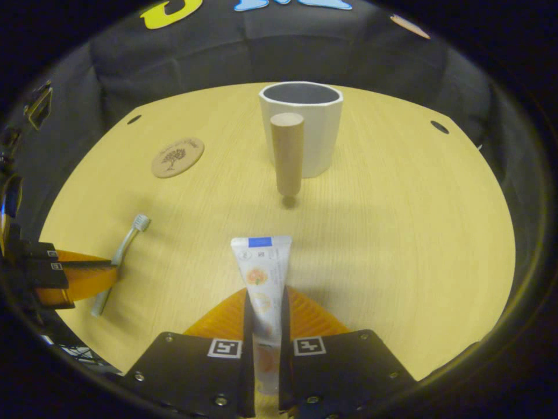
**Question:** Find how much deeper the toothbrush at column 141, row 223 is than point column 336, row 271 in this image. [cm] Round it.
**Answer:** Estimated 3 cm.

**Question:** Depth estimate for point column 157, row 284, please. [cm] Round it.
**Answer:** Approximately 15 cm.

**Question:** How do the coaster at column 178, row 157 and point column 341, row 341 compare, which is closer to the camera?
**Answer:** point column 341, row 341

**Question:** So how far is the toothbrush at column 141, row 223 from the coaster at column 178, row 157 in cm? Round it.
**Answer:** Approximately 13 cm.

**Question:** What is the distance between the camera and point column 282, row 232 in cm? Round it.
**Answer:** Looks like 18 cm.

